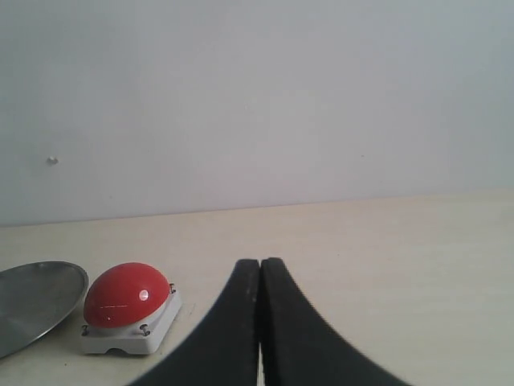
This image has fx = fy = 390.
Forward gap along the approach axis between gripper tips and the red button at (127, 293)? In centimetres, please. Roughly 24.3 cm
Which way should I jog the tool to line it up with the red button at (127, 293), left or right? Left
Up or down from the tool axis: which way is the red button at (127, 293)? Down
